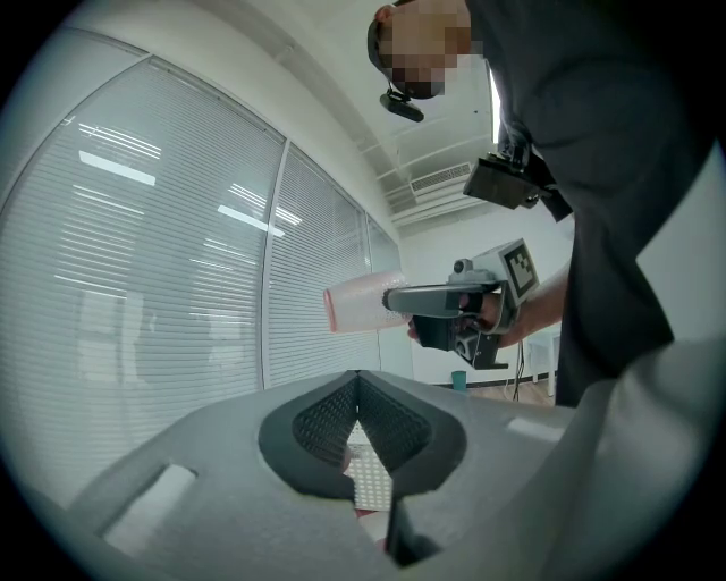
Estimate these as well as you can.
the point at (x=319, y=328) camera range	38.1 inches
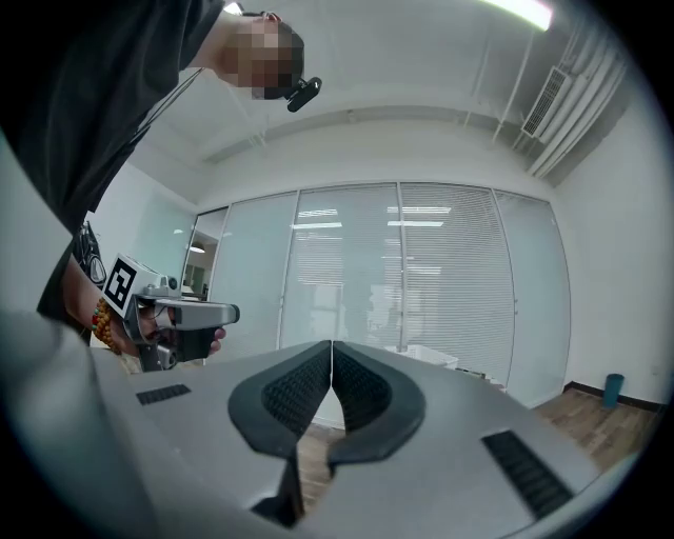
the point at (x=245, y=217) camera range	73.6 inches
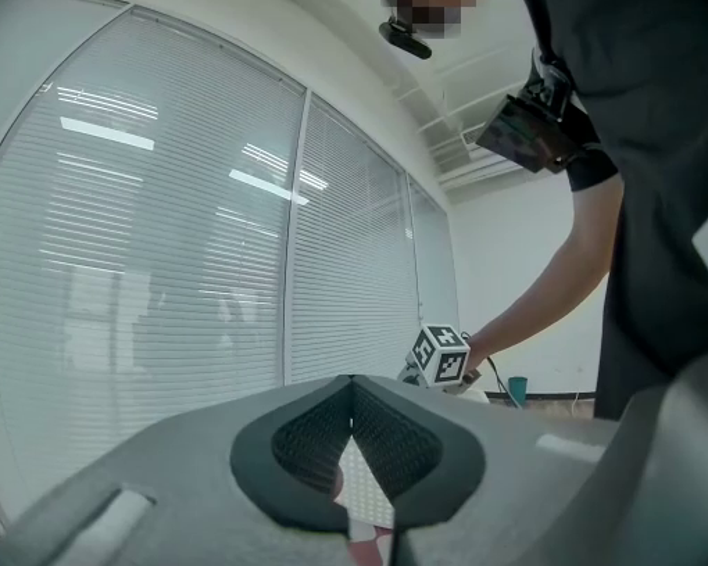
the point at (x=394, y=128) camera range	71.7 inches
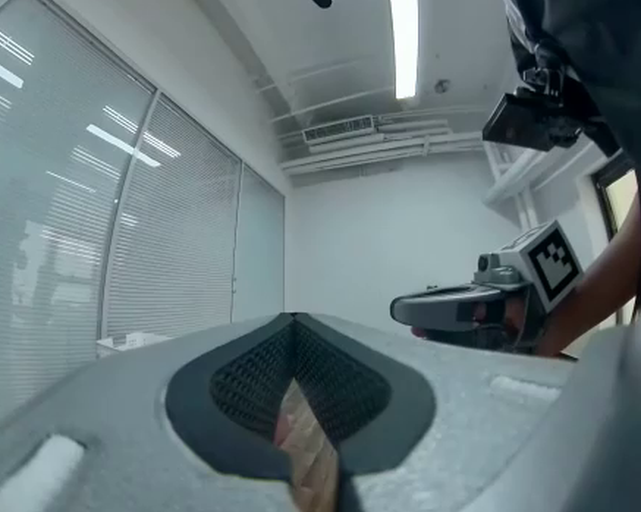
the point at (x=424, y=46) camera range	65.3 inches
